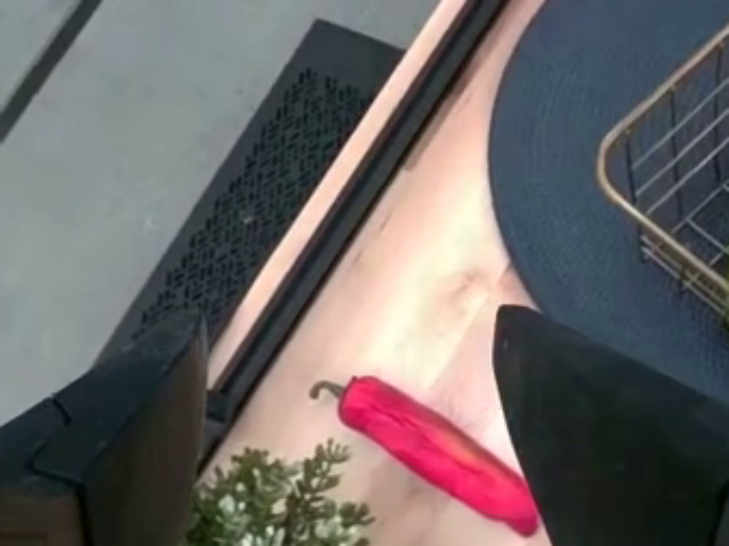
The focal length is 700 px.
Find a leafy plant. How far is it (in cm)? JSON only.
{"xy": [274, 544], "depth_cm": 27.8}
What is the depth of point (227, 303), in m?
0.796
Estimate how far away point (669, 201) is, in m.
0.410
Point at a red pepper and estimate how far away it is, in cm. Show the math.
Position in the image: (415, 434)
Edge pixels: (414, 472), (450, 421)
Apparent size = sqrt((450 - 414)^2 + (472 - 421)^2) = 62 px
Real size ≈ 3.5 cm
Distance from the camera = focal length * real size / apparent size = 700 * 3.5 / 62 = 39.5 cm
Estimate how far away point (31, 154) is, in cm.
179.8
